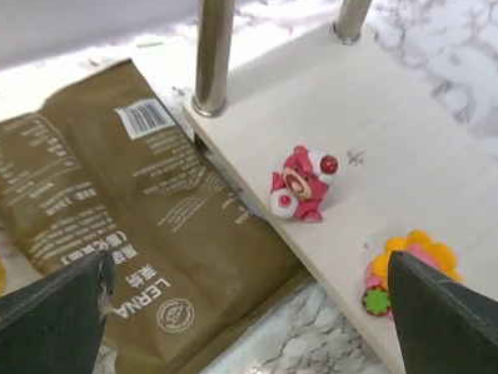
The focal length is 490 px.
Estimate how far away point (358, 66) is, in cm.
45.8
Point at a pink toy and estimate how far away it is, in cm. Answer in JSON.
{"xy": [300, 187], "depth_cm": 34.3}
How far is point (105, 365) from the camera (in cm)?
37.2
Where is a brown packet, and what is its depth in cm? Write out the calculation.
Location: (95, 171)
Edges: (49, 99), (220, 352)
Span in the image = √((220 − 49)² + (352 − 99)²) = 305 px
Actual span ≈ 24.7 cm
Depth = focal length × actual span ÷ span in the image = 490 × 24.7 ÷ 305 = 39.7 cm
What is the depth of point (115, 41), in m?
0.513
